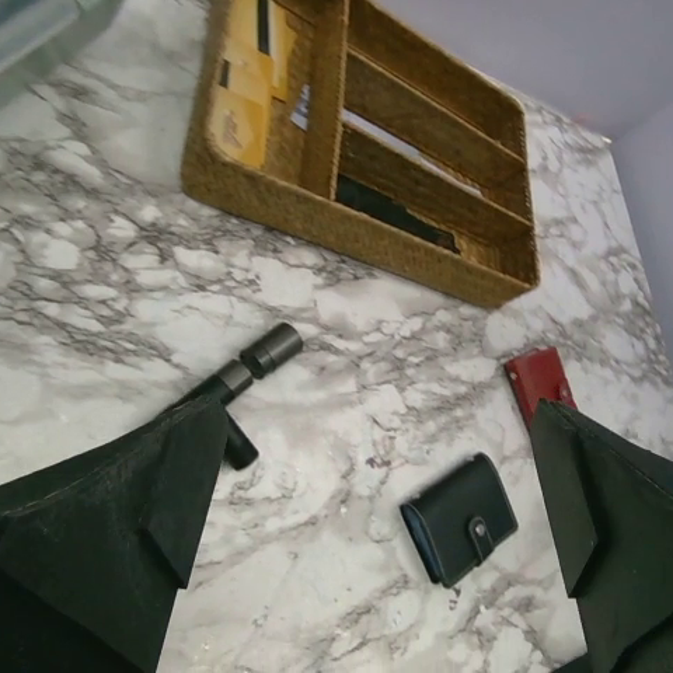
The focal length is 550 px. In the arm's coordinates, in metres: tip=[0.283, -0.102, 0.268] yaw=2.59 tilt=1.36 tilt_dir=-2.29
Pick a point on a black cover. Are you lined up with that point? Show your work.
Black cover: pixel (457, 522)
Going straight down, the gripper lands at: (135, 510)
Offset right in the image ≈ 0.249 m
Offset up in the image ≈ 0.009 m, ignoring height (the point only appears below the landing spot because of the viewpoint)
Image right, in the arm's axes = (cos(yaw), sin(yaw)) = (cos(2.59), sin(2.59)) = (-0.852, 0.524)
Image up, in the arm's axes = (-sin(yaw), cos(yaw)) = (-0.524, -0.852)
Move = offset right × image right + offset up × image up = 0.249 × (-0.852, 0.524) + 0.009 × (-0.524, -0.852) = (-0.217, 0.123) m
New position = tip + move = (0.283, -0.102) + (-0.217, 0.123) = (0.066, 0.021) m
Distance to move = √((-0.217)² + 0.123²) = 0.249 m
Lined up (within 0.02 m)? 0.249 ≥ 0.02, so no
